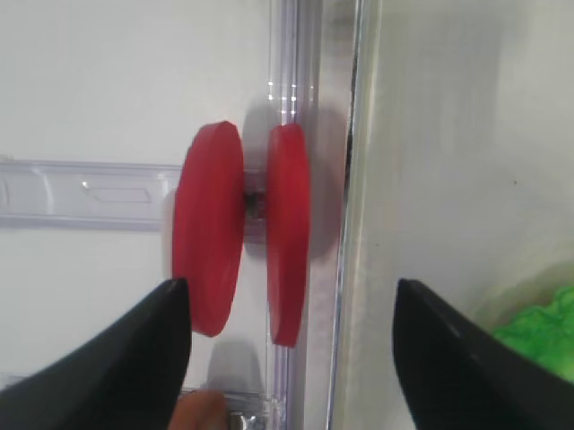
Operator: Describe the move, relative to the hand, that would put the fingertips at the tomato slice seen at (210, 206).
A. right by 2.6 centimeters, up by 1.5 centimeters, forward by 2.8 centimeters
B. left by 2.6 centimeters, up by 1.5 centimeters, forward by 2.8 centimeters
Robot: B. left by 2.6 centimeters, up by 1.5 centimeters, forward by 2.8 centimeters
